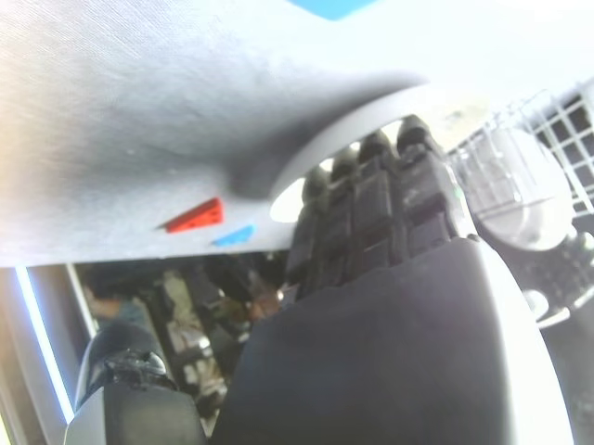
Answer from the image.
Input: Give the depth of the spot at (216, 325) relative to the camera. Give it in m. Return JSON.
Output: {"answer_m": 1.863}
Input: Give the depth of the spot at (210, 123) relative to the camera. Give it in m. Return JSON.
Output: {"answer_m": 0.146}
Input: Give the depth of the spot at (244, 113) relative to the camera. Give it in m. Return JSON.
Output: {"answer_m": 0.150}
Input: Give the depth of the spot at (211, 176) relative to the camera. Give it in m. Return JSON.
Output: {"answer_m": 0.199}
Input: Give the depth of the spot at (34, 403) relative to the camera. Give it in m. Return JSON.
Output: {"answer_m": 0.364}
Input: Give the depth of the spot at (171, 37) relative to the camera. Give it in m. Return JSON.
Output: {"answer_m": 0.095}
